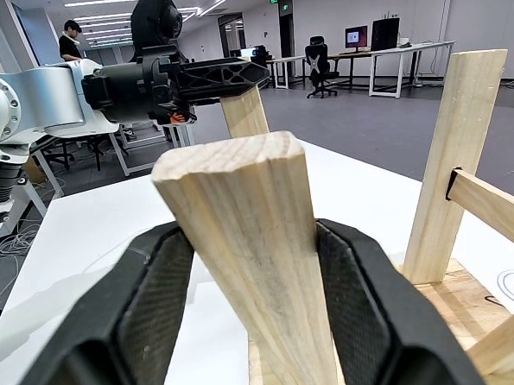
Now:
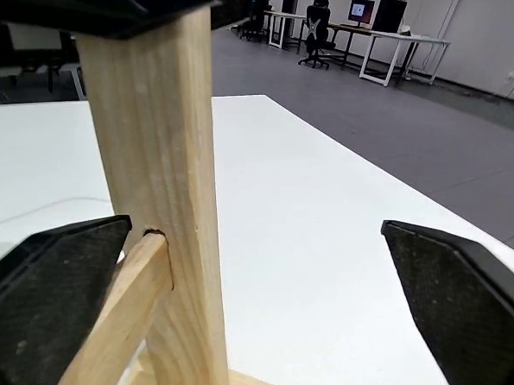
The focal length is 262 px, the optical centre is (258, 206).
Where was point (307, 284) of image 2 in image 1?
hidden
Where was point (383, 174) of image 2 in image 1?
[420, 186]
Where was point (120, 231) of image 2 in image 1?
on the gripper
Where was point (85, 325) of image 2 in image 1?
on the gripper
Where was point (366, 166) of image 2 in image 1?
[403, 181]
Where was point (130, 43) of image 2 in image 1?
moved
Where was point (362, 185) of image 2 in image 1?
[404, 199]
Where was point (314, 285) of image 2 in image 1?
hidden
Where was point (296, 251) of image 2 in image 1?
hidden
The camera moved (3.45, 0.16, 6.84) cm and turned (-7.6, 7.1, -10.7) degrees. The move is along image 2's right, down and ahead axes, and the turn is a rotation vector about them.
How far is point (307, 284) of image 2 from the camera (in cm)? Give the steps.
Match in image 1: hidden, so can't triangulate
Depth ≈ 25.3 cm
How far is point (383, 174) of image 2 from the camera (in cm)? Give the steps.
Match in image 1: (420, 186)
Lens distortion: small
Without the rotation = (420, 186) rotated by (7.6, -7.1, 10.7) degrees = (384, 179)
Disparity in y = 179 − 174 = 5 px, too small to triangulate
Depth ≈ 44.6 cm
